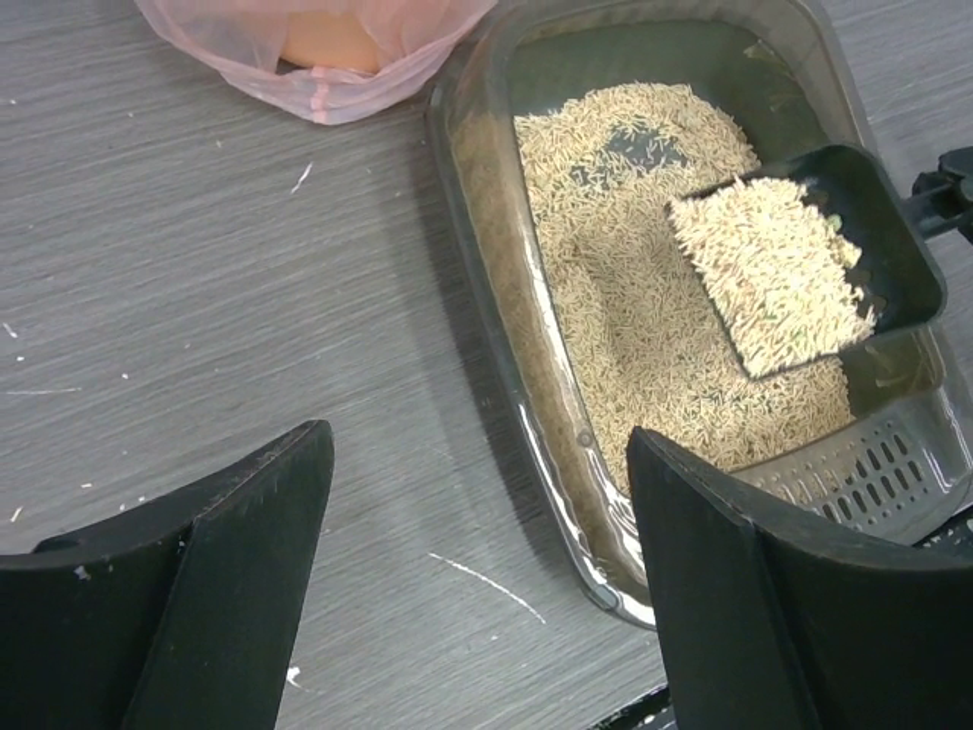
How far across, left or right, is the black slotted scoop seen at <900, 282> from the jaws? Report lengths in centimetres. 20cm to the right or so.
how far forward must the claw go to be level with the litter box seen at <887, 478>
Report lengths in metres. It's 0.08m.
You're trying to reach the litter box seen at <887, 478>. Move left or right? From what I can see, right.
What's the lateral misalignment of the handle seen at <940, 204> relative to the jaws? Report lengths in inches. Maybe 9in to the right.
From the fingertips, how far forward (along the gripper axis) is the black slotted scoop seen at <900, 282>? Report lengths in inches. 5in.
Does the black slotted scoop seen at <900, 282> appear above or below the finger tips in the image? In the image, the black slotted scoop seen at <900, 282> is above the finger tips.
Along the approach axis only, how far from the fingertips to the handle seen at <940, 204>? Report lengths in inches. Roughly 7in.
